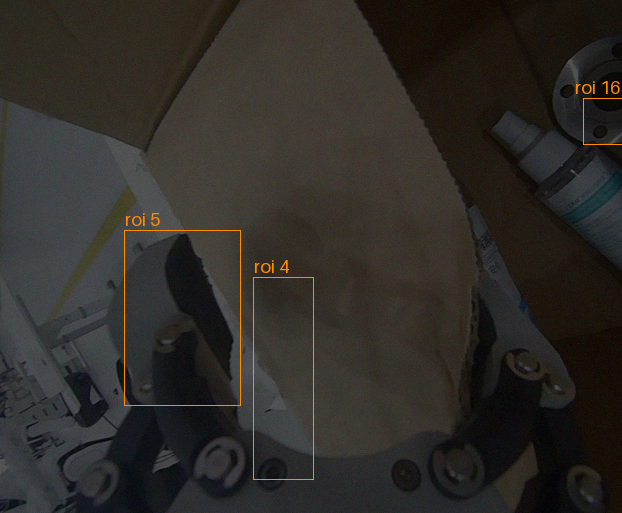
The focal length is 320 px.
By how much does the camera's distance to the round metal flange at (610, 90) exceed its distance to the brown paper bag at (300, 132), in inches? 1.8 inches
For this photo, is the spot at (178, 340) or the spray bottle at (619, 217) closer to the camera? the spot at (178, 340)
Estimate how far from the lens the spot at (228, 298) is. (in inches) 6.4 inches
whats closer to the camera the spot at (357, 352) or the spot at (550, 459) the spot at (550, 459)
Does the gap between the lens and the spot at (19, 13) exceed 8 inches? no
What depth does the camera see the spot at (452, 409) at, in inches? 3.8 inches
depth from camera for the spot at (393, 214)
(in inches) 3.6 inches
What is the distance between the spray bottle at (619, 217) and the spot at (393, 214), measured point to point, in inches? 5.8 inches
